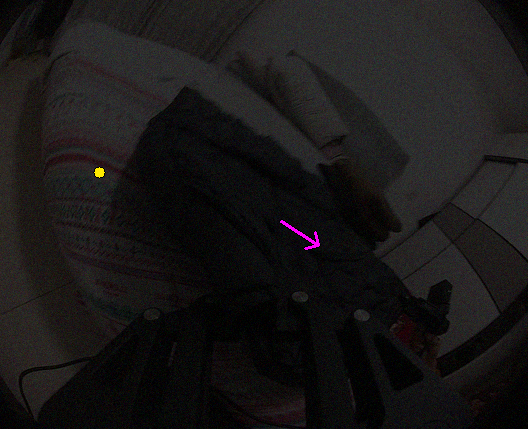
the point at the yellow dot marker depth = 0.18 meters
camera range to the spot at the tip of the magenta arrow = 0.30 meters
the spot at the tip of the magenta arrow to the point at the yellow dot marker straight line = 0.31 meters
